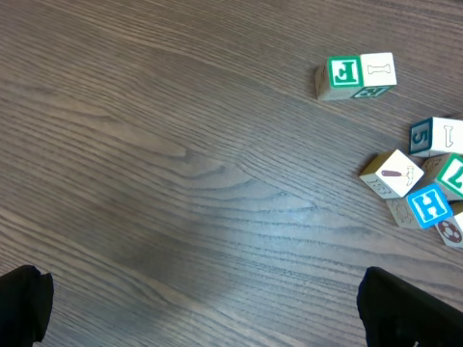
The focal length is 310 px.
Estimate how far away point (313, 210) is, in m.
0.29
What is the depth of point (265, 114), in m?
0.31
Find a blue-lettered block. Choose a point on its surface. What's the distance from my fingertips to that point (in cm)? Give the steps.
Where the fingertips would meet: at (189, 284), depth ≈ 9.5 cm
Blue-lettered block: at (428, 203), depth ≈ 26.1 cm
Forward = object depth - fingertip depth = 26.1 - 9.5 = 16.6 cm
Right of the fingertips ≈ 20.0 cm
Down from the fingertips ≈ -0.9 cm
Total distance = sqrt(forward^2 + right^2 + down^2) = sqrt(16.6^2 + 20.0^2 + (-0.9)^2) = 26.0 cm
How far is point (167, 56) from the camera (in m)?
0.32
